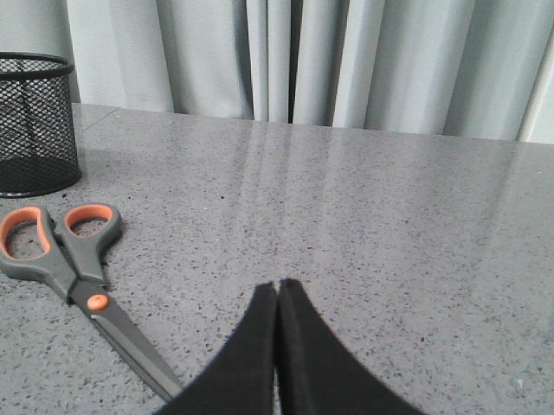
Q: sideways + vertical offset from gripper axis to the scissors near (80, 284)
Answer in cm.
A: left 11.0cm / down 5.7cm
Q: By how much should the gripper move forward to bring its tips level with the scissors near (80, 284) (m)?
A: 0.108m
